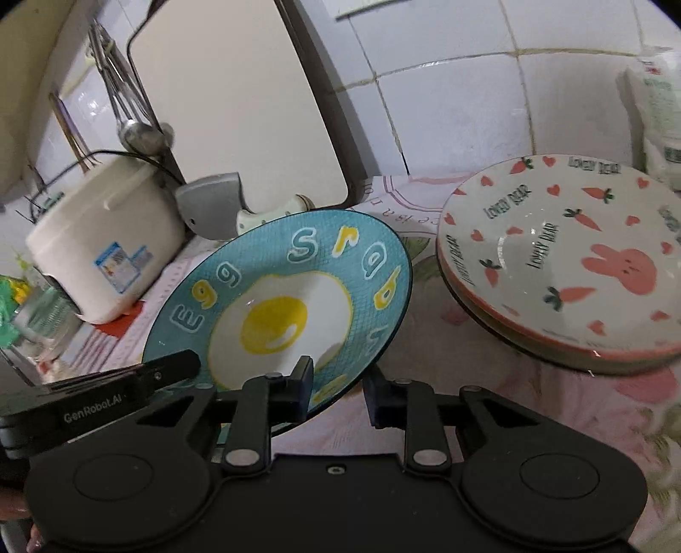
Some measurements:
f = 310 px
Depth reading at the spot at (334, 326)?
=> 18.1cm
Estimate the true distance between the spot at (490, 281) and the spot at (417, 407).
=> 12.2cm
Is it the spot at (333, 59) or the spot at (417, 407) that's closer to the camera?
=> The spot at (417, 407)
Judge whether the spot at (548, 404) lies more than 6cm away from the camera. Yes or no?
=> Yes
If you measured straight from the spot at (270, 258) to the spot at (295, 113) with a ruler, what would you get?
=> 17.1cm
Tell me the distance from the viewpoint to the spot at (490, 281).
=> 17.1cm
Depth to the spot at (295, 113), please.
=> 29.4cm
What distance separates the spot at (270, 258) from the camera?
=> 24.2cm
